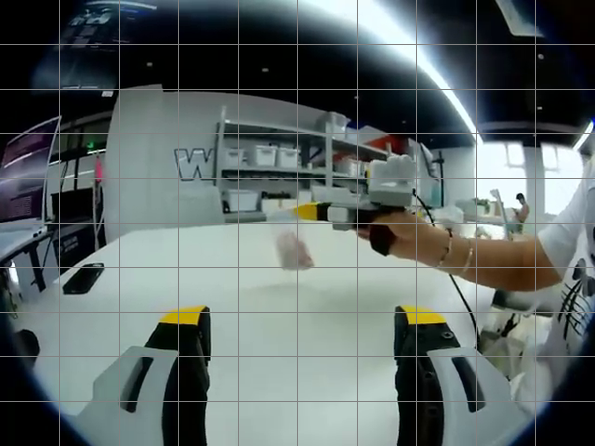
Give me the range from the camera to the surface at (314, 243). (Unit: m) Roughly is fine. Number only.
0.69
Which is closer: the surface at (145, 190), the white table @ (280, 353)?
white table @ (280, 353)
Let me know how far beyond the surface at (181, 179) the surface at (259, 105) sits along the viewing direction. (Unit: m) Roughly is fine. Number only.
0.45
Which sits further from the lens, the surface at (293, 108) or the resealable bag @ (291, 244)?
surface at (293, 108)
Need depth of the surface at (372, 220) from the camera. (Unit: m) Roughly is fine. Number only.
0.26
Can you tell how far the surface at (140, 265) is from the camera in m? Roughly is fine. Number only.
0.38
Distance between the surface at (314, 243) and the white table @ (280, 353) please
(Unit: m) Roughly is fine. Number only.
0.52
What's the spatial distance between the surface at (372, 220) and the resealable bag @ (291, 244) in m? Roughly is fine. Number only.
0.14
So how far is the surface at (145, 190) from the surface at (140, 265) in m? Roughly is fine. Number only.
2.48
